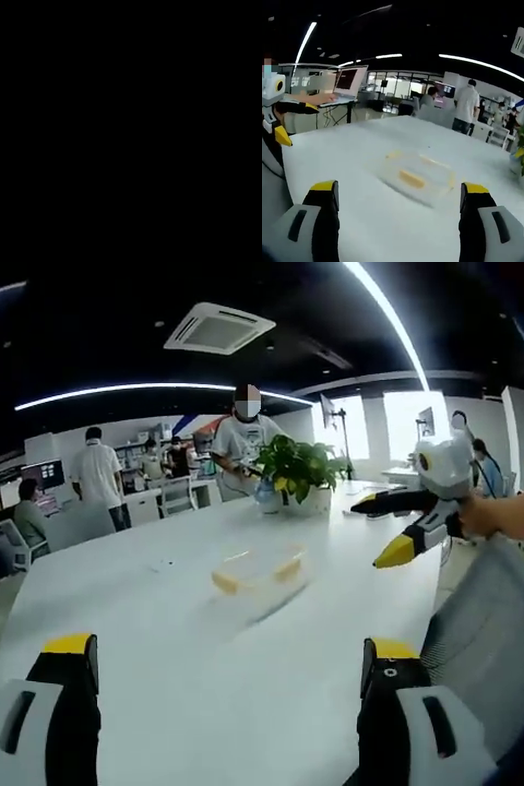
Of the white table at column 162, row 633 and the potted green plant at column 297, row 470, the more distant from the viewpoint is the potted green plant.
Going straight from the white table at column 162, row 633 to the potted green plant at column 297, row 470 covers 0.716 m.
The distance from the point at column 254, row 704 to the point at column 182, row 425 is 6.438 m.
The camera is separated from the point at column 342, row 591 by 0.397 m.
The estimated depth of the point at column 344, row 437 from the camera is 2.278 m.
